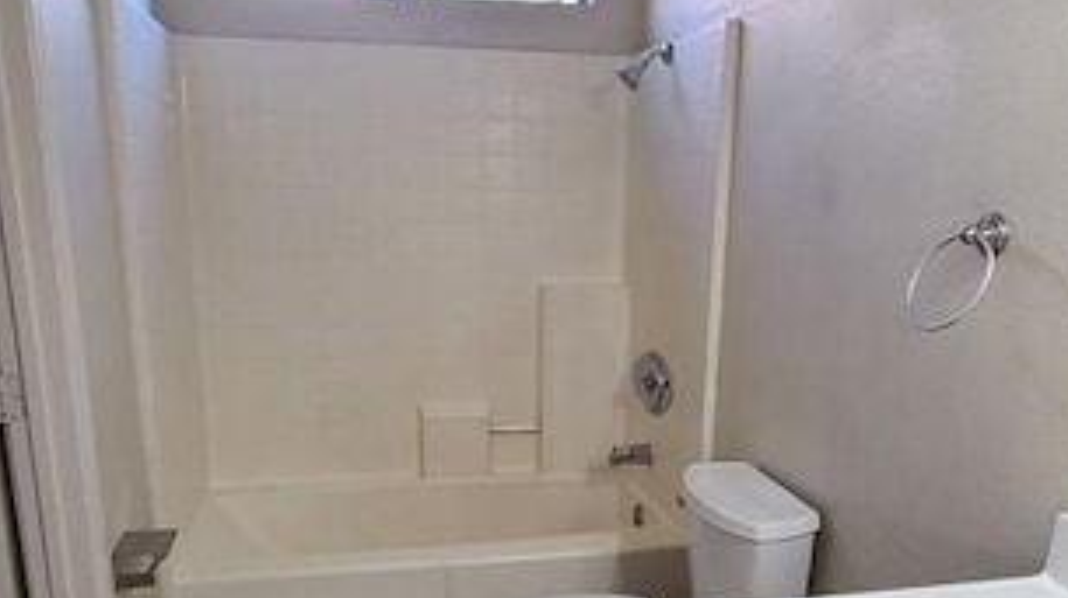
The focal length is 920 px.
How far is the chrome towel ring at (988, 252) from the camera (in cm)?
140.3
